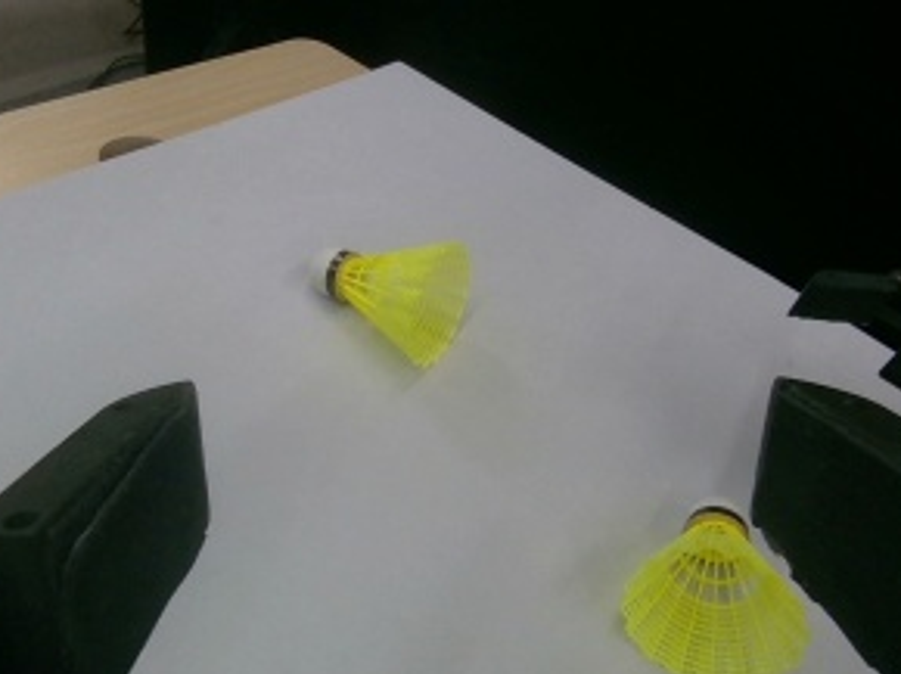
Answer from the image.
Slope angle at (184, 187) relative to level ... 0°
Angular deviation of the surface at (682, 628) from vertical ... 79°
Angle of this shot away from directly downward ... 47°
